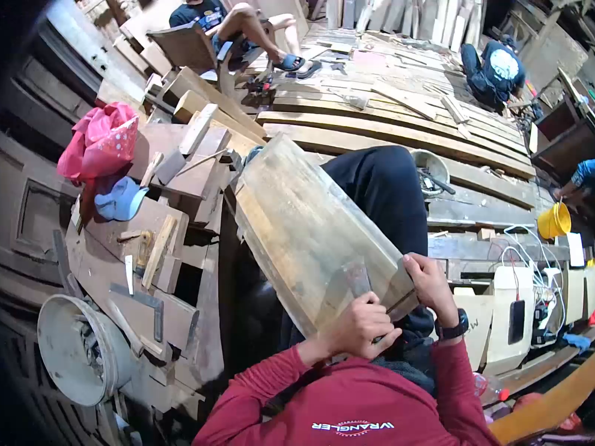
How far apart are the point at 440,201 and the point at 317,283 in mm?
1215

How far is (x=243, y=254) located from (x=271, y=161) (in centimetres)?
48.0

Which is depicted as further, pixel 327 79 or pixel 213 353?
pixel 327 79

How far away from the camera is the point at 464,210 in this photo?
1.182 meters

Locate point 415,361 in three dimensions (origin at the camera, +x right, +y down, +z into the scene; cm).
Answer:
(22.3, 28.1, 34.7)

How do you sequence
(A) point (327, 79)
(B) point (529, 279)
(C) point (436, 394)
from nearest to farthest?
(C) point (436, 394) → (B) point (529, 279) → (A) point (327, 79)

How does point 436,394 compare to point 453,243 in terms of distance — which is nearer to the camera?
point 436,394

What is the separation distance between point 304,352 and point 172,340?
1.180 feet

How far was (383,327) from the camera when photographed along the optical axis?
0.299 metres

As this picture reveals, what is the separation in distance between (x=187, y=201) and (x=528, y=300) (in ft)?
4.088

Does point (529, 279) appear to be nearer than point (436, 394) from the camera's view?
No

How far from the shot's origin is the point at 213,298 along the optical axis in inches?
29.49

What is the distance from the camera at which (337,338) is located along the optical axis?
0.327 meters

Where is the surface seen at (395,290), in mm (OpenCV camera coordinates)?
(174, 125, 373)

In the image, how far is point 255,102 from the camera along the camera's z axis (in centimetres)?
164.9

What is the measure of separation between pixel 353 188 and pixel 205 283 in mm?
573

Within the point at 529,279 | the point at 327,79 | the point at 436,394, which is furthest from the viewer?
the point at 327,79

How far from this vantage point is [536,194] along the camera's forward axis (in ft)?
4.021

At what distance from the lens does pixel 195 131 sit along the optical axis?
61.0 cm

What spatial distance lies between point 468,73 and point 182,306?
2.687 metres

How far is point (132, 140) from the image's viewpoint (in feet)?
1.941

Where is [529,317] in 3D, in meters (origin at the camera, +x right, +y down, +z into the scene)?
(0.818, 0.359, 0.437)

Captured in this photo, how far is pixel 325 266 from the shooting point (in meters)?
0.455
